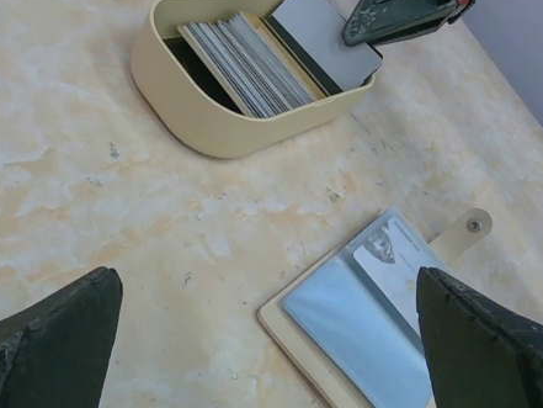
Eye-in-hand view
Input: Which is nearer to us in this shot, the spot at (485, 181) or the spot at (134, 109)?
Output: the spot at (134, 109)
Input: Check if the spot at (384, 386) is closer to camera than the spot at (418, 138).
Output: yes
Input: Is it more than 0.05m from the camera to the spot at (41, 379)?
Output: yes
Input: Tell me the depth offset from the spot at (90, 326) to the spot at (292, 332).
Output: 0.159m
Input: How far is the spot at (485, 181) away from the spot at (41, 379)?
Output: 0.491m
